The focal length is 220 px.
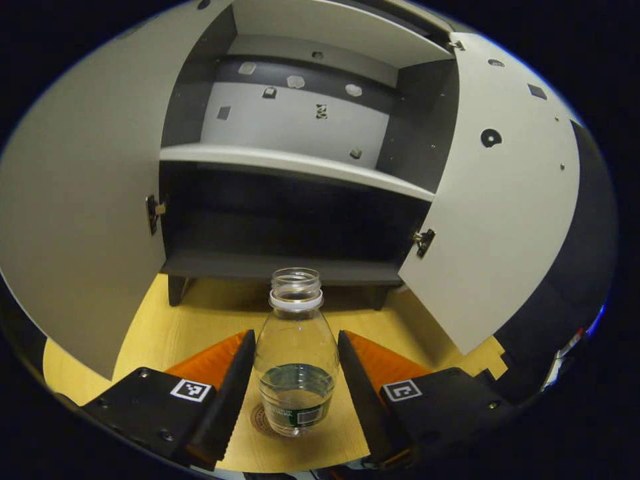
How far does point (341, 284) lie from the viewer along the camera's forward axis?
1.103 feet

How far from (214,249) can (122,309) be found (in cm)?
20.0

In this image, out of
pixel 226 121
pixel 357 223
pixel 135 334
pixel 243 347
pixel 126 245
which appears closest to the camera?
pixel 243 347

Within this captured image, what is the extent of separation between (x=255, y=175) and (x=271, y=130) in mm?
133

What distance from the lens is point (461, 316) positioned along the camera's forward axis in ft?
0.782

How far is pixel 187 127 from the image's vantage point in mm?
290

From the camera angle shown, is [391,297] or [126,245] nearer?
[126,245]

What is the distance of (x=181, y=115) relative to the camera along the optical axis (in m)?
0.233

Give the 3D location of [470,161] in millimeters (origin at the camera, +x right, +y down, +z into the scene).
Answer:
(242, -141, 253)

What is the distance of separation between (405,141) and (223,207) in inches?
18.75

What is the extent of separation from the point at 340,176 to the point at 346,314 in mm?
302

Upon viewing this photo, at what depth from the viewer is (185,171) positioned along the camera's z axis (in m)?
0.331

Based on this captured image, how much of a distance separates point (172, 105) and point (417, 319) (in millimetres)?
651

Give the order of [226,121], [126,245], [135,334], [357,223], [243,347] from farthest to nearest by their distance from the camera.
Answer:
[357,223] → [226,121] → [135,334] → [126,245] → [243,347]

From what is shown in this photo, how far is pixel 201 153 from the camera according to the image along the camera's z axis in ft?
0.683

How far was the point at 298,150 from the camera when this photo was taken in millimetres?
480

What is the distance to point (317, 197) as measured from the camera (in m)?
0.540

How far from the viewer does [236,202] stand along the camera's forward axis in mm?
489

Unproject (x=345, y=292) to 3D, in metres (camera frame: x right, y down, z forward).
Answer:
(0.060, 0.134, 0.469)

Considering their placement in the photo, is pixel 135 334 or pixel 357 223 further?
pixel 357 223

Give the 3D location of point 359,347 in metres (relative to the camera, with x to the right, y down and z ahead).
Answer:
(0.028, 0.079, 0.123)

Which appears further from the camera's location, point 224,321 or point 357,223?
point 357,223

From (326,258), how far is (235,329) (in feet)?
0.714
